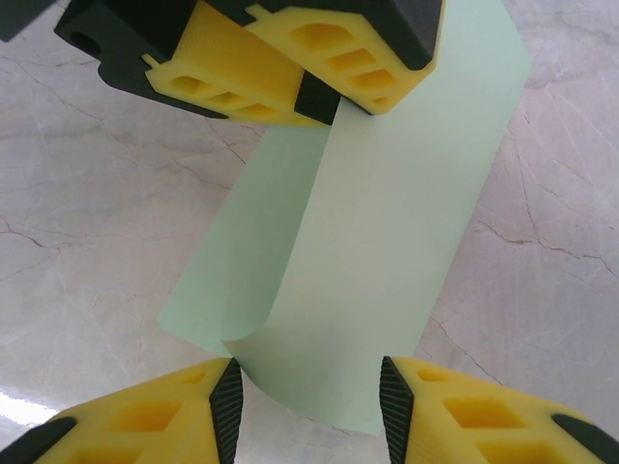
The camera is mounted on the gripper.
<question>If you measured from the camera, would the surface at (154, 136) or the surface at (545, 75) be closer?</question>
<answer>the surface at (154, 136)</answer>
<question>What's the camera depth reading for the surface at (81, 367)? A rough figure will do.</question>
<answer>13 centimetres</answer>
<question>Camera distance of the surface at (446, 212)? A rough figure will do.</question>
<answer>16 centimetres</answer>
<question>Is distance camera to the surface at (330, 307) smaller than 7 centimetres? (Y/N)</question>
<answer>N</answer>
<question>Is the surface at (604, 265) less than 36 centimetres away from where the picture was taken? (Y/N)</question>
<answer>Y</answer>
<question>What's the depth to the surface at (461, 313)? A rough figure will do.</question>
<answer>16 centimetres</answer>
